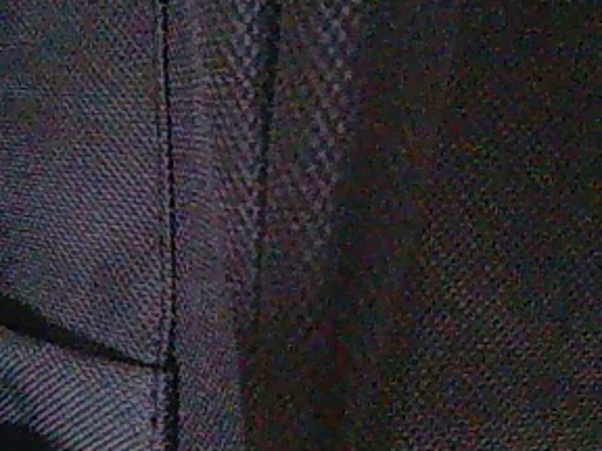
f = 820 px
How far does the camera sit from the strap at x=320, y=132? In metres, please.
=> 0.058m, roughly.
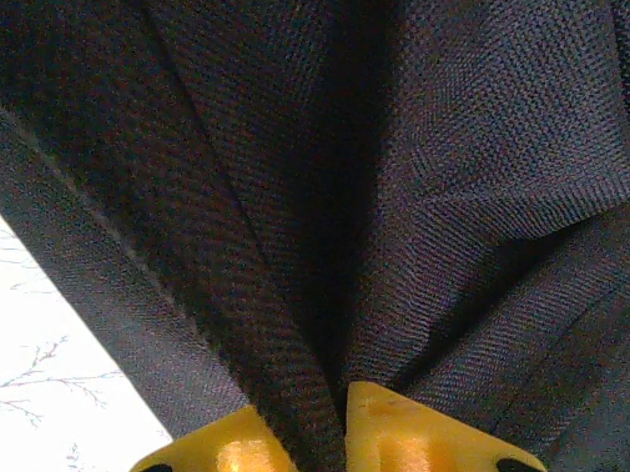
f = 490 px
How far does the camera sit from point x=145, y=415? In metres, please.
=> 0.181m, roughly.
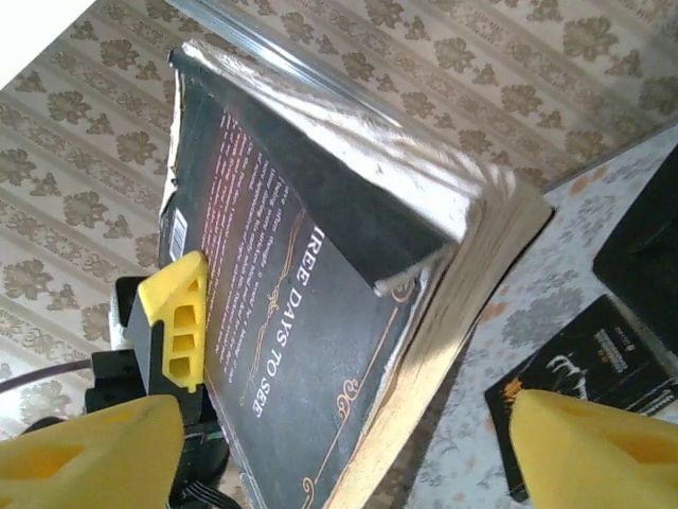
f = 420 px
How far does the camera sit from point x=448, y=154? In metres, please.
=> 0.093m, roughly.
